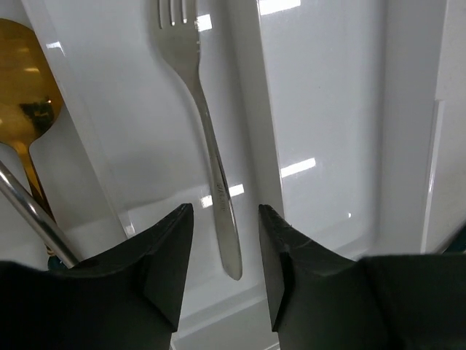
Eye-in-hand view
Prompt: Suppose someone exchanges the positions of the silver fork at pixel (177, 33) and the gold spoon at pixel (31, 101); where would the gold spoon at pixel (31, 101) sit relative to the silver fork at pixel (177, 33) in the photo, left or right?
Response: Right

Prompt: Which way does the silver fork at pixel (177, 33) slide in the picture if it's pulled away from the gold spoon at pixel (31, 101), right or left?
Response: Right

